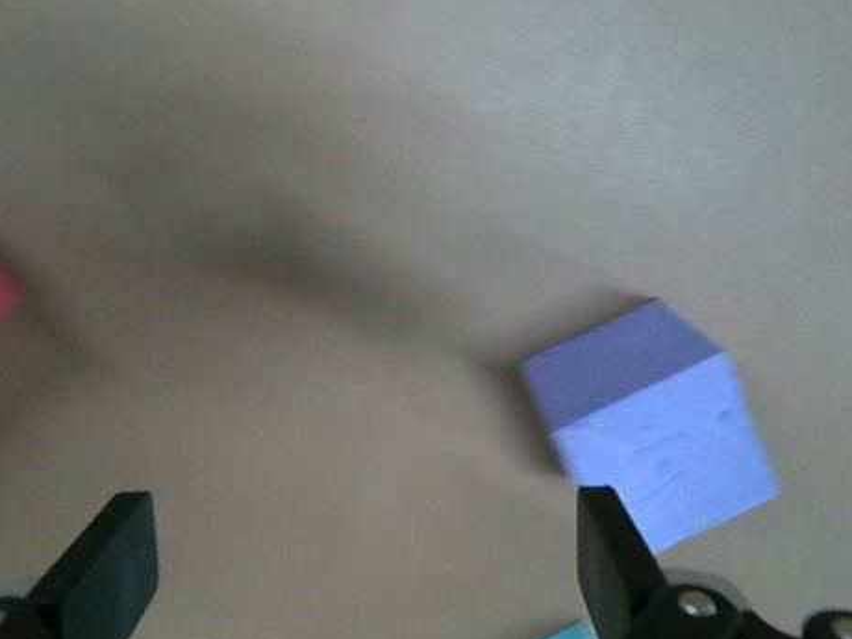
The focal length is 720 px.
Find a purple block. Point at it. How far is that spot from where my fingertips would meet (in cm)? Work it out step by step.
Where the fingertips would meet: at (368, 497), depth ≈ 16.4 cm
Purple block: at (639, 399), depth ≈ 22.5 cm
Forward = object depth - fingertip depth = 22.5 - 16.4 = 6.1 cm
Right of the fingertips ≈ 8.1 cm
Down from the fingertips ≈ -0.9 cm
Total distance = √(forward² + right² + down²) = √(6.1² + 8.1² + (-0.9)²) = 10.2 cm
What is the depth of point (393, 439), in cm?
29.0
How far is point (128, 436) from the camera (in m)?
0.288
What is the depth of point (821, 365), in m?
0.286
